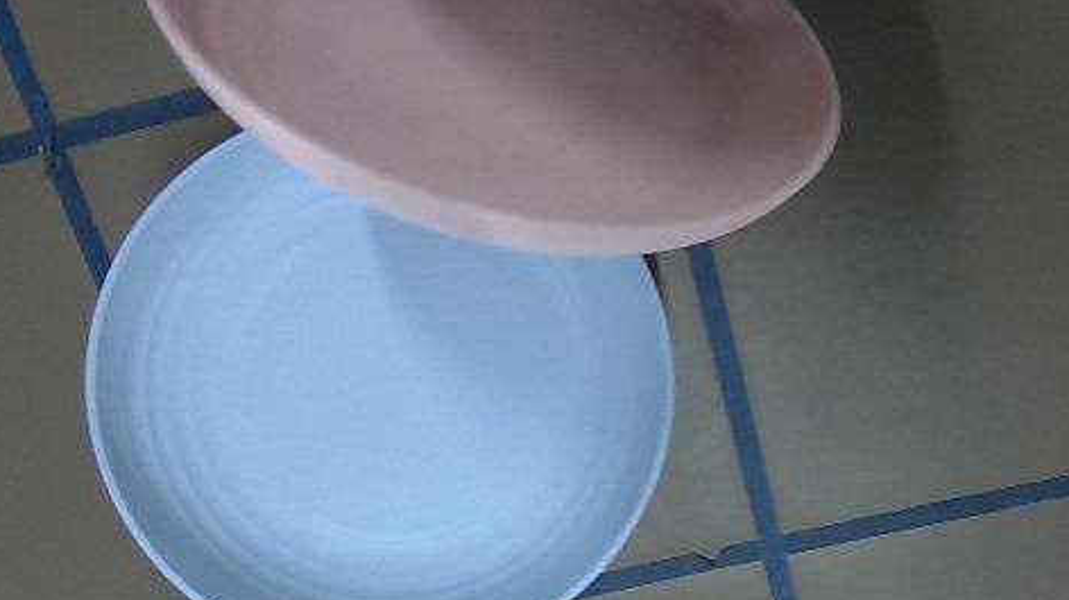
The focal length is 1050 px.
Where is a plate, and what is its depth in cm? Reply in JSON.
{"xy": [381, 431], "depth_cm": 41.5}
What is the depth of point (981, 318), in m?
0.434
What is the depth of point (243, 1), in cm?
28.7
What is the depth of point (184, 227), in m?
0.371
